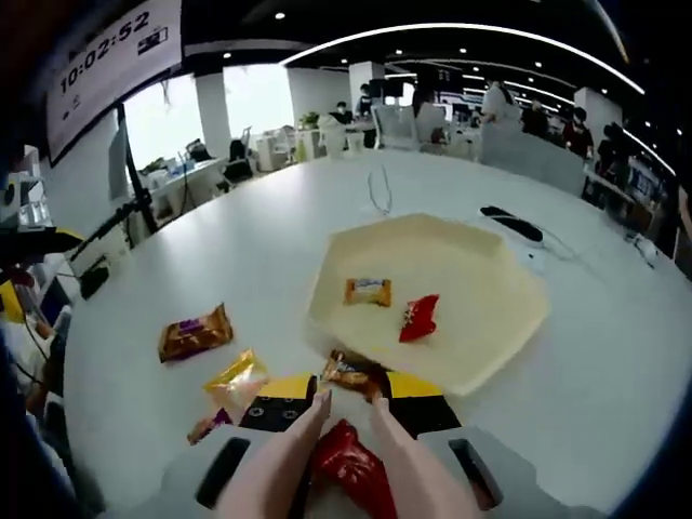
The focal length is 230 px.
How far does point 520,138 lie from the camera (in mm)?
574

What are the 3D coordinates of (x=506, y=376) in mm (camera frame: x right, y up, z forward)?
(119, -83, 129)

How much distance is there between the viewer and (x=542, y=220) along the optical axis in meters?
0.324

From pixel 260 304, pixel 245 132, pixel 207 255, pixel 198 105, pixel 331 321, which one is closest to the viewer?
pixel 331 321

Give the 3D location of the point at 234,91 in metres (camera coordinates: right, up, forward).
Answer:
(-2.467, 3.751, 3.289)

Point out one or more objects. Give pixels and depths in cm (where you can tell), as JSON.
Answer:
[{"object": "yellow packet", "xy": [236, 378], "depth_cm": 13.0}, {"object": "brown-orange packet", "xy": [195, 332], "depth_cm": 16.3}, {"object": "cream hexagonal tray", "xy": [492, 324], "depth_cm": 15.9}, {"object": "white table", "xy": [606, 378]}, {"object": "dark purple packet", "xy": [208, 425], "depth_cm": 11.0}]

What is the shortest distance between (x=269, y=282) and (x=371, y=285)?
113 millimetres

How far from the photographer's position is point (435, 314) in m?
0.184

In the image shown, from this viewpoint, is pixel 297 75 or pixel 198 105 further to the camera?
pixel 297 75

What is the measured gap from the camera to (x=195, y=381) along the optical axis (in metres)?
0.142

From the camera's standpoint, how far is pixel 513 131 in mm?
580

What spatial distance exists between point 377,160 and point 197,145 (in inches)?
168.99

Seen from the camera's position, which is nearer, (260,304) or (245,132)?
(260,304)

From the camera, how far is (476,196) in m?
0.406

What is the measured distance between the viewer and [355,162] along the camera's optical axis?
67.8cm

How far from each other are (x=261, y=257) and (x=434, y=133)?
2.025 m

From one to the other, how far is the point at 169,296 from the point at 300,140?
3.996 metres

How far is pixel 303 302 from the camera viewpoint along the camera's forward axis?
0.214m
